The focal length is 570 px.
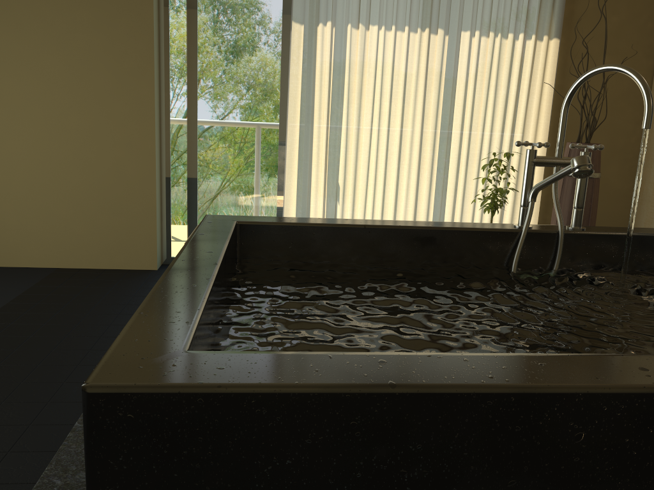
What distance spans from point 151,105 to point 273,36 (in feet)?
3.00

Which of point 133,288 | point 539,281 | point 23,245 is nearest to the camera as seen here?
point 539,281

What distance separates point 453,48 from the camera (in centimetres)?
364

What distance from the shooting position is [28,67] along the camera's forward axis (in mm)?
3461

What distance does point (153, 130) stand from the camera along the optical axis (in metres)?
3.60

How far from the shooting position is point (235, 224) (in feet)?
4.91

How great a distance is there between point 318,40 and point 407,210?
1237 mm

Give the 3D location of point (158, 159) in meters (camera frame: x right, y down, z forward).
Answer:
(-1.11, -0.51, 3.73)

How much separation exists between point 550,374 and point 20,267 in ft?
12.4

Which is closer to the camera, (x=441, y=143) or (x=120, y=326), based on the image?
(x=120, y=326)

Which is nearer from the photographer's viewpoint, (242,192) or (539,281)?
(539,281)

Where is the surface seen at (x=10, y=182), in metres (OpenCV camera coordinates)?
(-2.01, -0.34, 3.59)

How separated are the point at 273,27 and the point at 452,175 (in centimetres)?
153

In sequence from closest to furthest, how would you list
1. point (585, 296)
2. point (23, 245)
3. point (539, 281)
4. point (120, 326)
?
point (585, 296) < point (539, 281) < point (120, 326) < point (23, 245)

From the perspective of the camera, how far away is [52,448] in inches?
68.6

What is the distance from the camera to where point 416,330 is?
1.10 m

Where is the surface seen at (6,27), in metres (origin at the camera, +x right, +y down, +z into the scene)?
(-1.93, -1.26, 3.41)

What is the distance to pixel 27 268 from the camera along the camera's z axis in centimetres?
368

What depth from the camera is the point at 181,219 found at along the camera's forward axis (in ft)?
12.8

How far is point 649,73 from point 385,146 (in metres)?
1.86

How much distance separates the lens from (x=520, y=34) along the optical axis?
144 inches

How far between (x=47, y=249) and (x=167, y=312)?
130 inches

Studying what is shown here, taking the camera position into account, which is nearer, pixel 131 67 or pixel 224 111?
pixel 131 67
